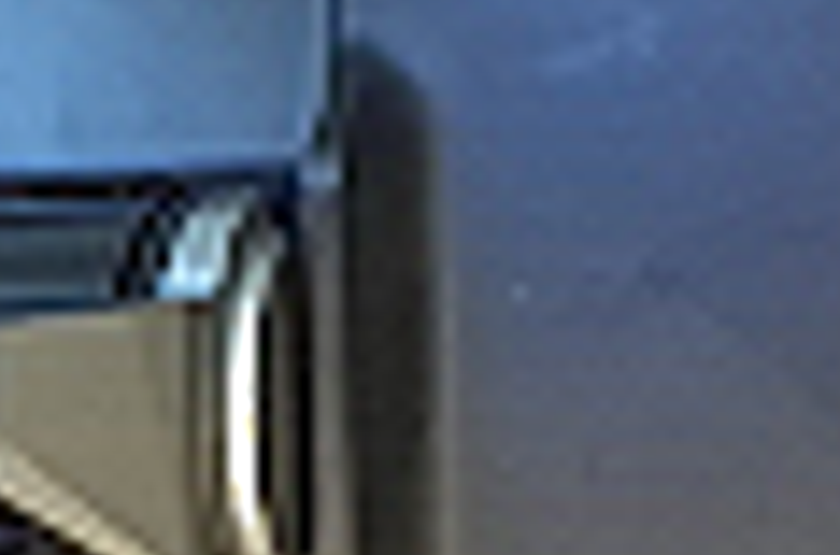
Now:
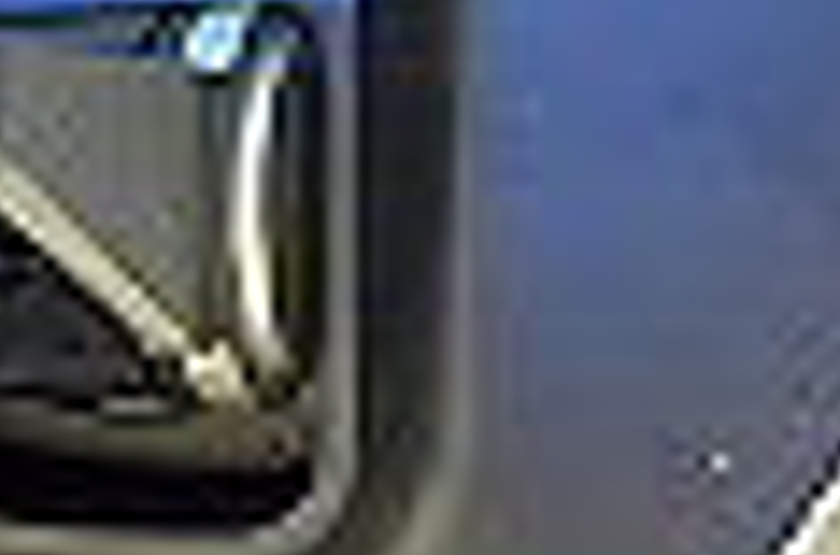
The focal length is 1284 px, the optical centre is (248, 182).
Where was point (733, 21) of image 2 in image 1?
[711, 203]
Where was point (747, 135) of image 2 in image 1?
[730, 319]
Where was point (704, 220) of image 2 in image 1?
[692, 406]
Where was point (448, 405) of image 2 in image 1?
out of view
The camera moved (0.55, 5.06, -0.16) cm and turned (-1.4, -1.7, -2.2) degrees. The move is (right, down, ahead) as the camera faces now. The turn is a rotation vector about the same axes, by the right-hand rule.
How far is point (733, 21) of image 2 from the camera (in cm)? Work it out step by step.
Same point in image 1: (711, 203)
Lens distortion: small
With the camera's turn undone = (711, 203) rotated by (1.4, 1.7, 2.2) degrees = (754, 190)
Disparity in y = 190 - 21 = 169 px
Pixels from centre = 190 - 182 = 8 px
Depth = (focal length * move down - pixels from centre * move ahead) / disparity = (1284 * 5.06 - 8 * (-0.16)) / 169 = (6497.04 - (-1.28)) / 169 = 6498.32 / 169 = 38.5 cm
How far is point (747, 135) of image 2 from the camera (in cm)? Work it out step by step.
Same point in image 1: (730, 319)
Lens distortion: small
With the camera's turn undone = (730, 319) rotated by (1.4, 1.7, 2.2) degrees = (768, 308)
Disparity in y = 308 - 135 = 173 px
Pixels from centre = 308 - 182 = 126 px
Depth = (focal length * move down - pixels from centre * move ahead) / disparity = (1284 * 5.06 - 126 * (-0.16)) / 173 = (6497.04 - (-20.16)) / 173 = 6517.2 / 173 = 37.7 cm
